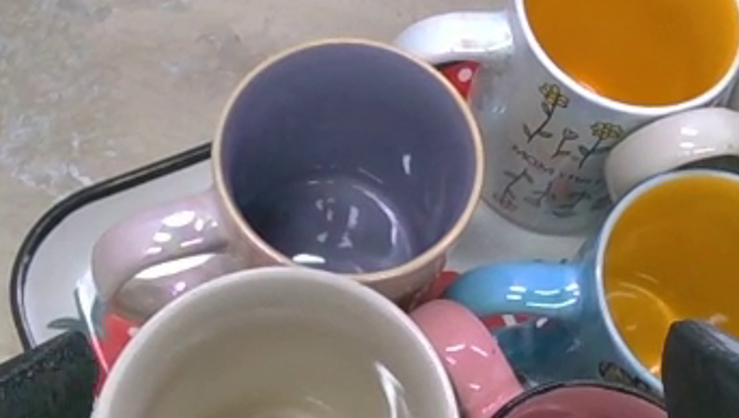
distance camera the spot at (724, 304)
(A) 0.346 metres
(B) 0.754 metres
(A) 0.346 metres
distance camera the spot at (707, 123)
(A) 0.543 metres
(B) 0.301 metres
(B) 0.301 metres
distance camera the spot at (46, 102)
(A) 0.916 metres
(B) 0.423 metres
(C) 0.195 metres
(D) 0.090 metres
(B) 0.423 metres
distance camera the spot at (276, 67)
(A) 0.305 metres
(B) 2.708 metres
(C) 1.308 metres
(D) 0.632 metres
(A) 0.305 metres
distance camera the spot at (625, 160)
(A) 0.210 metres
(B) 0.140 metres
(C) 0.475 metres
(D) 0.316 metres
(D) 0.316 metres
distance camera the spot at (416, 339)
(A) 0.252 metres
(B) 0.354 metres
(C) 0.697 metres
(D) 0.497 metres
(A) 0.252 metres
